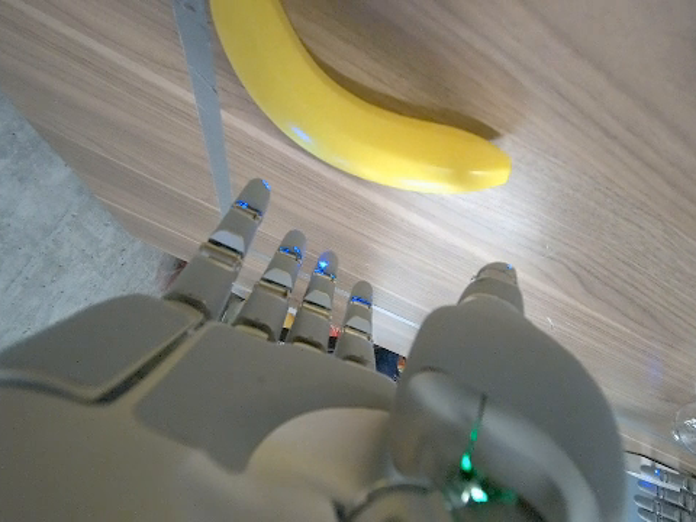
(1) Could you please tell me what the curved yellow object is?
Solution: It looks like a banana, possibly a toy one.
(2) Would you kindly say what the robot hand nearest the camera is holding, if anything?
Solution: Nothing that can be seen.
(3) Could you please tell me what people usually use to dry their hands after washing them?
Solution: A towel
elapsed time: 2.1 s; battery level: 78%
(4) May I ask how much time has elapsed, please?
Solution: 2.1 seconds
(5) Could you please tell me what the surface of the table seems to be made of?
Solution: It seems to be made of wood or a wood-look laminate.
(6) Tell me whether the banana @ (350, 119) is closer to the camera than the point at (145, 32). Reply YES or NO.
Solution: YES
